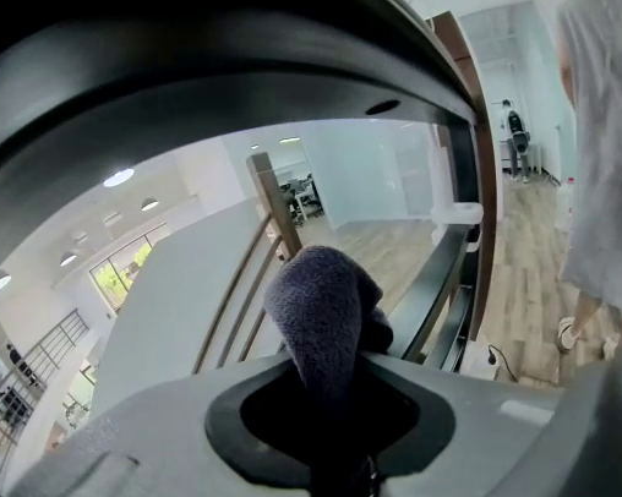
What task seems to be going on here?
The gripper seems to be holding a dark cloth by a railing, perhaps to wipe it.
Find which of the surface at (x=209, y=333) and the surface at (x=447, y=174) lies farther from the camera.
The surface at (x=209, y=333).
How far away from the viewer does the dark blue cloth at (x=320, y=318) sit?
~0.082 metres.
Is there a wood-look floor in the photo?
Yes, there is a light wood-look floor.
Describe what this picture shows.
A wide-angle view past a gripper with a dark, fuzzy cloth shows a bright indoor space with railings, a pale wood-look floor, white walls and a few people.
